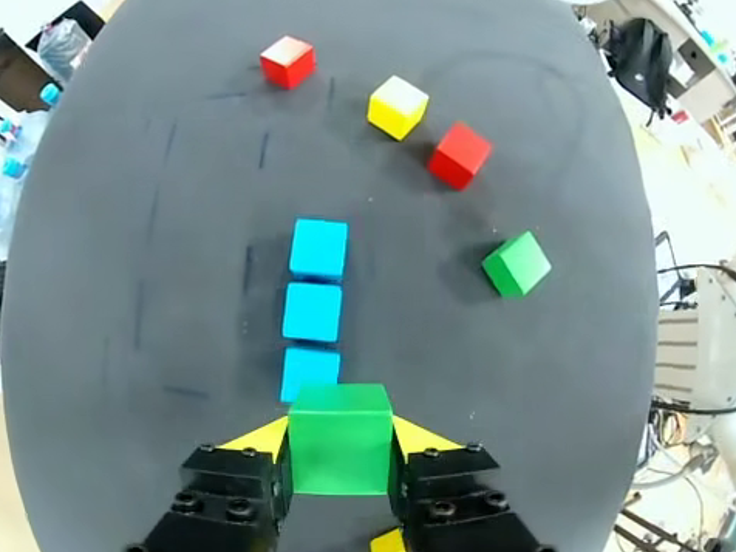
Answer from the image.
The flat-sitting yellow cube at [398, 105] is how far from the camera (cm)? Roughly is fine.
I'd say 19 cm.
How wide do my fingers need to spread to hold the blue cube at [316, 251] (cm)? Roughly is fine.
The blue cube at [316, 251]: about 3 cm.
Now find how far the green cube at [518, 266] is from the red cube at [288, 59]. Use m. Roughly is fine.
It's about 0.22 m.
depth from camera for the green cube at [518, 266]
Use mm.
That's 180 mm.
